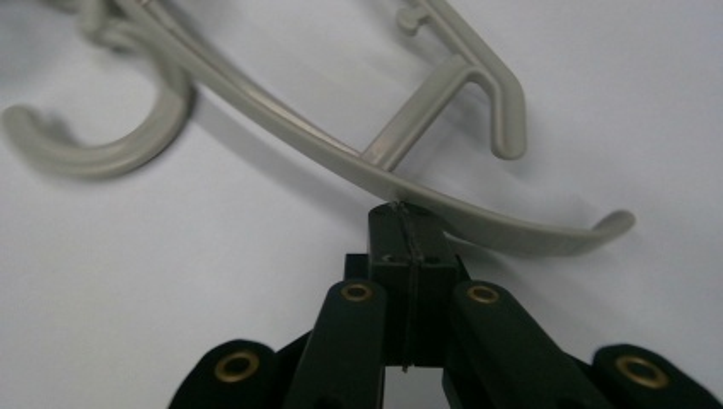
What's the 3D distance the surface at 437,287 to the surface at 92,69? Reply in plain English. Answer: The real-world distance between the surface at 437,287 and the surface at 92,69 is approximately 0.160 metres.
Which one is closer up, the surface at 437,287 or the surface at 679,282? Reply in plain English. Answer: Of the surface at 679,282 and the surface at 437,287, the one nearer the lens is the surface at 437,287.
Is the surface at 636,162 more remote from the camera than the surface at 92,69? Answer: nope
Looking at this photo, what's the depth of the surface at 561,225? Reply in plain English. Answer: The surface at 561,225 is at a depth of 0.119 metres.
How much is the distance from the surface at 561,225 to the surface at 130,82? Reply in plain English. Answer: As the crow flies, the surface at 561,225 to the surface at 130,82 is 0.167 metres.
